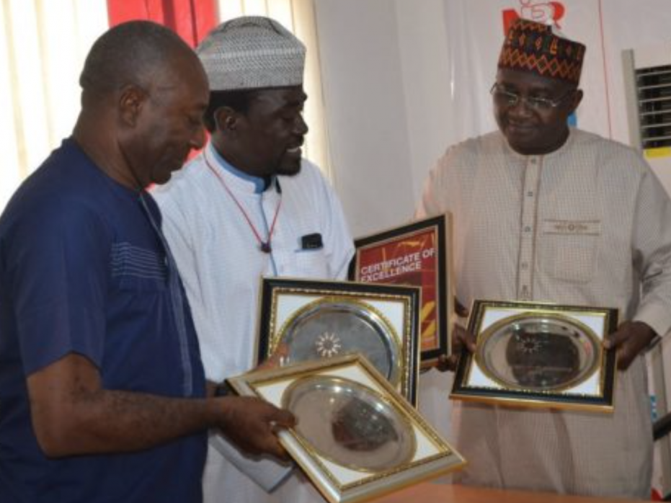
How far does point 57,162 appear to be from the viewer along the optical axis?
2036 millimetres

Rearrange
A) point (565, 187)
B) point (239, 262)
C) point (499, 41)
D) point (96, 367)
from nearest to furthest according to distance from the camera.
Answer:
point (96, 367) → point (239, 262) → point (565, 187) → point (499, 41)

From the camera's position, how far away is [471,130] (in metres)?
5.67

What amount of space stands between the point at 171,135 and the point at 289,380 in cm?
66

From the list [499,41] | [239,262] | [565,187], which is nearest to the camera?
[239,262]

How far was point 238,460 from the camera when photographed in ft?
9.10

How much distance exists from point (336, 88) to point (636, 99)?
5.41ft

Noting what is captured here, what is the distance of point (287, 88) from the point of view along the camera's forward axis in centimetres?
280

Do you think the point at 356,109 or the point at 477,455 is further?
the point at 356,109

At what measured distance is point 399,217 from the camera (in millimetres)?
5997

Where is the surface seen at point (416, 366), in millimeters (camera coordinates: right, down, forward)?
(211, 297, 2686)

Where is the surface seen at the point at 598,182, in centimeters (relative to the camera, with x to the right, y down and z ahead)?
(88, -23, 346)

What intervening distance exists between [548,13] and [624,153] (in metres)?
2.03

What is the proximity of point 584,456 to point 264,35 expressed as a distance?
1.71 m

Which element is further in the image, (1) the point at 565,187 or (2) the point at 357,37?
(2) the point at 357,37

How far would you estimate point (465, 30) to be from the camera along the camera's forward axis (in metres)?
5.57

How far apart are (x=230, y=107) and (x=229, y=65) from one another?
110 millimetres

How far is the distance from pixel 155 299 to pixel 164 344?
10 centimetres

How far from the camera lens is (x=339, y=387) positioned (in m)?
2.49

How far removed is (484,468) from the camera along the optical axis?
11.6ft

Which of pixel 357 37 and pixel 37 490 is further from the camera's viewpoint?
pixel 357 37

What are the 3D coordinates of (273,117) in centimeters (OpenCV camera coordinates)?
(-17, -36, 278)

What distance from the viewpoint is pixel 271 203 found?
2.90 m
